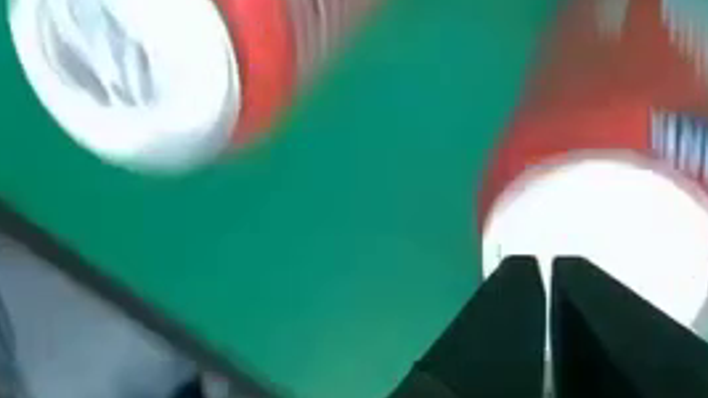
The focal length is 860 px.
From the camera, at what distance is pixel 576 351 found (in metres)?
0.085

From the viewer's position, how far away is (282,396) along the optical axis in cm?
42.6

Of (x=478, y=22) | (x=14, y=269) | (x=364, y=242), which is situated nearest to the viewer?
(x=478, y=22)

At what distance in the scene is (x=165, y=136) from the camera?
0.662 ft

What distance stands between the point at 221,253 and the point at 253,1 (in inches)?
8.54

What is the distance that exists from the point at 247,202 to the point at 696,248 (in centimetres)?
22.8

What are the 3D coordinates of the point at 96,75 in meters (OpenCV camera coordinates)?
(-0.056, -0.028, 0.200)

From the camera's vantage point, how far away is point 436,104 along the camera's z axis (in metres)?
0.312

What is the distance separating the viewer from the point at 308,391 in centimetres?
41.9

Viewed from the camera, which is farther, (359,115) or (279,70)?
(359,115)

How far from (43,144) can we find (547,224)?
0.271 metres

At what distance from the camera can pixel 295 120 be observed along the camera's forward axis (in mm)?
337

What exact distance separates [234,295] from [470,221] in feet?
0.403

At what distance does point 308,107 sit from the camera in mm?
331

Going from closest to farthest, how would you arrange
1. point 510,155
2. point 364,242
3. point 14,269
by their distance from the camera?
1. point 510,155
2. point 364,242
3. point 14,269

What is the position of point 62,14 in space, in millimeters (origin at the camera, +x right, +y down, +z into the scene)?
(-62, -40, 194)

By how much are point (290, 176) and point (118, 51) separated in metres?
0.162

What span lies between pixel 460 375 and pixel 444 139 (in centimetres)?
24.9

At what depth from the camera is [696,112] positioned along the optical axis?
0.177m

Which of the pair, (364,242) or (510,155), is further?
(364,242)

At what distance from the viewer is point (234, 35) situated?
0.601 ft

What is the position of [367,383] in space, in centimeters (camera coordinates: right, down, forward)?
(0.8, 8.4, 40.4)

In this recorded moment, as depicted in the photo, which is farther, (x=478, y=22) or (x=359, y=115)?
(x=359, y=115)
